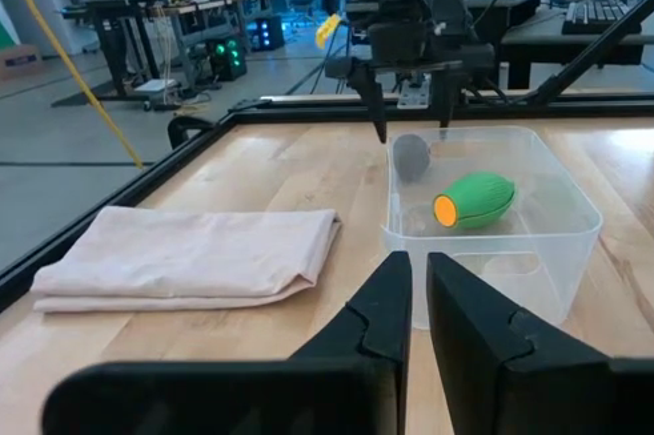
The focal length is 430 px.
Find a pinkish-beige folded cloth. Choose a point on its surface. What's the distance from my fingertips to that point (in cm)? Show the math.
Where the fingertips would meet: pixel (421, 275), depth ≈ 11.0 cm
Pinkish-beige folded cloth: pixel (199, 256), depth ≈ 36.7 cm
Ahead = object depth - fingertip depth = 36.7 - 11.0 = 25.7 cm
Right of the fingertips ≈ -16.6 cm
Down from the fingertips ≈ 2.9 cm
Distance = √(ahead² + right² + down²) = √(25.7² + (-16.6)² + 2.9²) = 30.7 cm
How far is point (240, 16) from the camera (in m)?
4.540
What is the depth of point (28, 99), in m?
4.348
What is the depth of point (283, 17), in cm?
491.7
